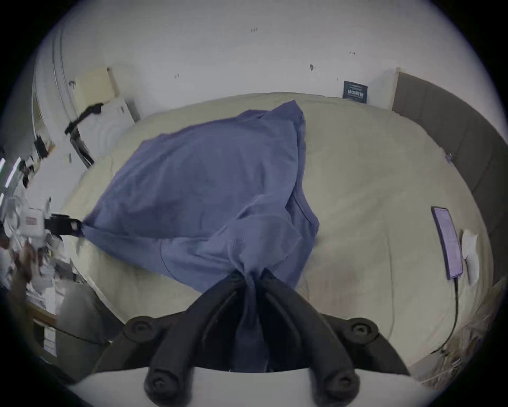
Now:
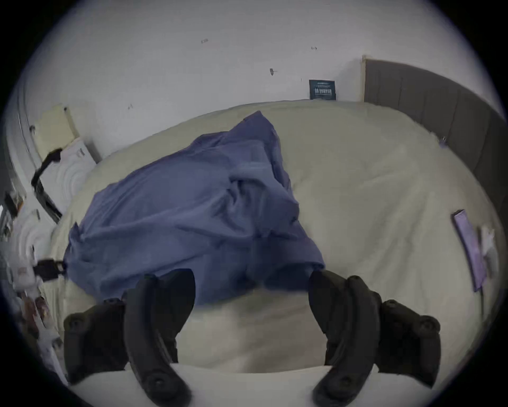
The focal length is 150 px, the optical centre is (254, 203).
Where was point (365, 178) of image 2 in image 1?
[359, 156]
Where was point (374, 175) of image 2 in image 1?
[367, 156]
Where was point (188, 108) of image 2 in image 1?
[232, 85]
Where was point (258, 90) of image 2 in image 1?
[297, 81]
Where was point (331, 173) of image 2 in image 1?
[336, 148]
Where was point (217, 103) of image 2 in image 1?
[259, 86]
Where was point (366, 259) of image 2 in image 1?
[345, 193]
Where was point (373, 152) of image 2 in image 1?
[373, 144]
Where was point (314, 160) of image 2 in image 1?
[327, 140]
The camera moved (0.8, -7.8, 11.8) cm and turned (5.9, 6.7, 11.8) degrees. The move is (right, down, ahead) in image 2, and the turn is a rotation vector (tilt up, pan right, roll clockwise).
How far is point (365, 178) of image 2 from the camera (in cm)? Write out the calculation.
Same point in image 1: (359, 156)
Lens distortion: too large to triangulate
Depth by eye ~ 18.3 cm
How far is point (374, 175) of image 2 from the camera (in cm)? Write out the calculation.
Same point in image 1: (367, 156)
Lens distortion: too large to triangulate
Depth by eye ~ 18.4 cm
